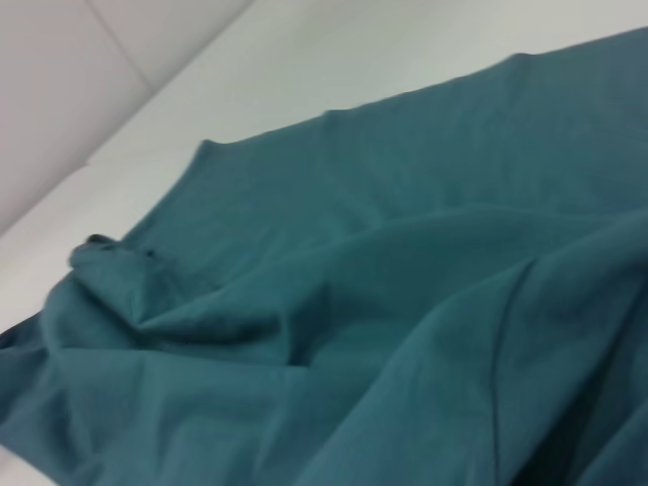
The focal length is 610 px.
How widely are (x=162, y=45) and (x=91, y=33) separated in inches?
5.30

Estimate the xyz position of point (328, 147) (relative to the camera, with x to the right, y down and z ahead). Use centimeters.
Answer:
(-0.1, -9.2, 57.6)

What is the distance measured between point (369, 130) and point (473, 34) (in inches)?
5.98

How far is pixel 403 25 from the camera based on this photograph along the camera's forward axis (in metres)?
0.729

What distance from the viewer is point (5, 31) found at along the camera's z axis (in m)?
0.947

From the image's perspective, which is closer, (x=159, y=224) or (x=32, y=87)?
(x=159, y=224)

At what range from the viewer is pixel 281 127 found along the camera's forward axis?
2.228ft

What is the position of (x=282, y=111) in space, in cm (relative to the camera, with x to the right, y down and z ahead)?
(-5.5, -15.6, 71.6)

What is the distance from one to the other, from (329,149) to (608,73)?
24.0 cm

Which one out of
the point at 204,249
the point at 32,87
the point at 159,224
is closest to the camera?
the point at 204,249

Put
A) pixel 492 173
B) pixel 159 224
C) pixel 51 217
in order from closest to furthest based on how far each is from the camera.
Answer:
pixel 492 173 < pixel 159 224 < pixel 51 217

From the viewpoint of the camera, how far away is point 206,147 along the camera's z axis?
714mm

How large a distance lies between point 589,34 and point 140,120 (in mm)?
755

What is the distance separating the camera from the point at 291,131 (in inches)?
25.48

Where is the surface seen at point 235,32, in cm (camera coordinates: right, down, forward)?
(-18.1, -40.8, 118.5)

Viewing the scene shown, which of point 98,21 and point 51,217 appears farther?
point 98,21

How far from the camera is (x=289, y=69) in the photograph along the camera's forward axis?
83.1 centimetres

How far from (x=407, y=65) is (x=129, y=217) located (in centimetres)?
35.6

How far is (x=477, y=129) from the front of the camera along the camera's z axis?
1.548 feet

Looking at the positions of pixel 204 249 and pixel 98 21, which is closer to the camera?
pixel 204 249

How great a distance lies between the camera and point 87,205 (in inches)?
32.65

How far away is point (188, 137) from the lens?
83.4 centimetres

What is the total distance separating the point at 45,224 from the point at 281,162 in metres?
0.434
